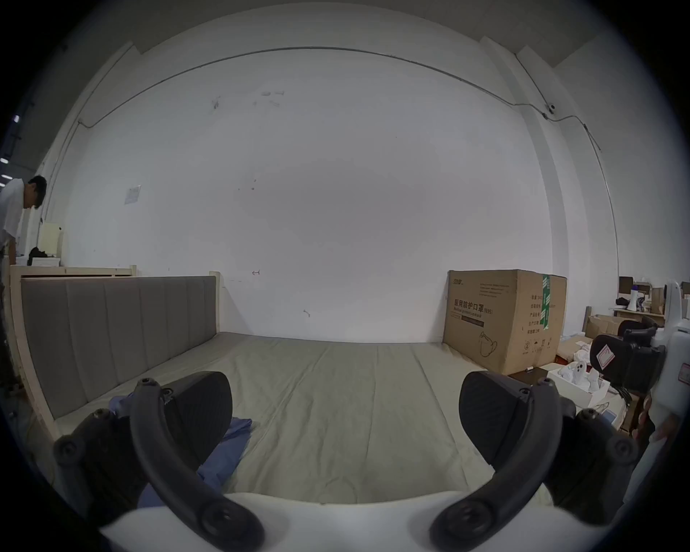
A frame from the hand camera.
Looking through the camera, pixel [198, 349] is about 31.8 inches away.
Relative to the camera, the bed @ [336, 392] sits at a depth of 25.0 inches.
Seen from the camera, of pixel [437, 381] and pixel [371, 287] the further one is pixel [371, 287].
